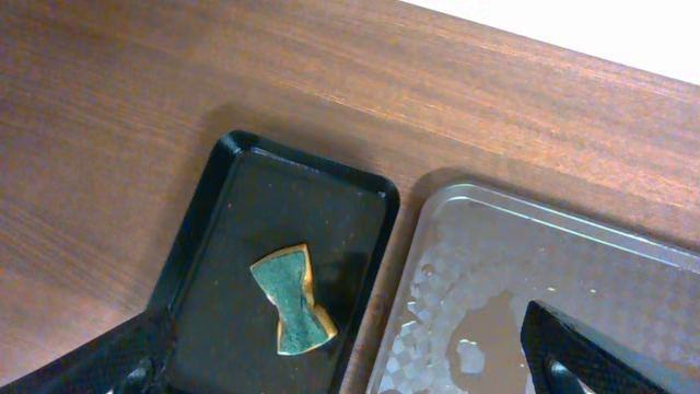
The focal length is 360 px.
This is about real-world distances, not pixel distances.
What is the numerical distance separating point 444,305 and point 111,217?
358 millimetres

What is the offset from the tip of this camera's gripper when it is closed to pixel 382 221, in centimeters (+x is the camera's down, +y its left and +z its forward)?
(-0.9, -3.3, 27.3)

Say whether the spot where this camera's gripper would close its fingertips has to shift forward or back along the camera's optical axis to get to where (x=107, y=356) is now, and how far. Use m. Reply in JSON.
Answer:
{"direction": "back", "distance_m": 0.026}

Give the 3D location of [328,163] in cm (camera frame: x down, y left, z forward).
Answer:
(-3.4, 2.3, 35.7)

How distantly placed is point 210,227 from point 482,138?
30.6 centimetres

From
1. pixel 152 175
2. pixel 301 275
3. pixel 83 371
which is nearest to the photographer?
pixel 83 371

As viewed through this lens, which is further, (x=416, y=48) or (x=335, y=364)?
(x=416, y=48)

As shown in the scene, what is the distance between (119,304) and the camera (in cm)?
35.4

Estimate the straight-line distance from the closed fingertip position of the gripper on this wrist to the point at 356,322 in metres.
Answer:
0.270

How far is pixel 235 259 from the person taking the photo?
1.186 feet

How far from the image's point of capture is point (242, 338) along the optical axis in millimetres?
347

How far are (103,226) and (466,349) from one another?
0.392m

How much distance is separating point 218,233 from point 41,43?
1.037 feet

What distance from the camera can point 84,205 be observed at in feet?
1.228

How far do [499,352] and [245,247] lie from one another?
0.894 feet

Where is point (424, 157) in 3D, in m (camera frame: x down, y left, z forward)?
(-0.044, -0.079, 0.384)

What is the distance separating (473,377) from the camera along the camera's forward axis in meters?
0.340

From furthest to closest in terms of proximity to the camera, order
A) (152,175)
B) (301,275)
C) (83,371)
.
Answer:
(152,175) → (301,275) → (83,371)

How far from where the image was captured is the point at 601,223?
0.364 meters

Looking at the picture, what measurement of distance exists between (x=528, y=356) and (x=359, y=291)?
271 millimetres

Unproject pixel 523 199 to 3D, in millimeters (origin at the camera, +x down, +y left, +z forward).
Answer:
(2, -179, 369)

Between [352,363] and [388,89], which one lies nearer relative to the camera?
[352,363]

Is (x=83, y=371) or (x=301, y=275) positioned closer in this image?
(x=83, y=371)

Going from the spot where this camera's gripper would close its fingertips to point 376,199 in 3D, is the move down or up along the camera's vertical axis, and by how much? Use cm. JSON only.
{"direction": "up", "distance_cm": 3.2}

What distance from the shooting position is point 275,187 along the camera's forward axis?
0.376 metres

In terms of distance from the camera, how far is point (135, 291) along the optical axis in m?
0.357

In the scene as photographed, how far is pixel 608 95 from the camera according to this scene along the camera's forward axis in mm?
397
